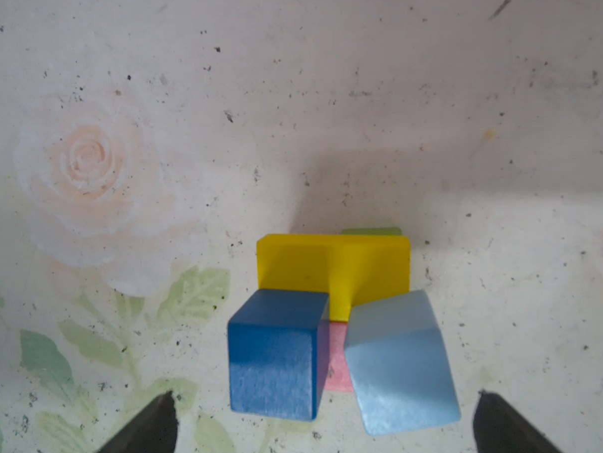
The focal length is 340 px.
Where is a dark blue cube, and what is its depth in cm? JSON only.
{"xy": [274, 354], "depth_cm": 10.6}
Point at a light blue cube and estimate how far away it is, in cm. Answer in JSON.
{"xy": [401, 367], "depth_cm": 9.9}
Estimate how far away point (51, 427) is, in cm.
22.5
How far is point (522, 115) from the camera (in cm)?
15.3
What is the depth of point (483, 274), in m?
0.166
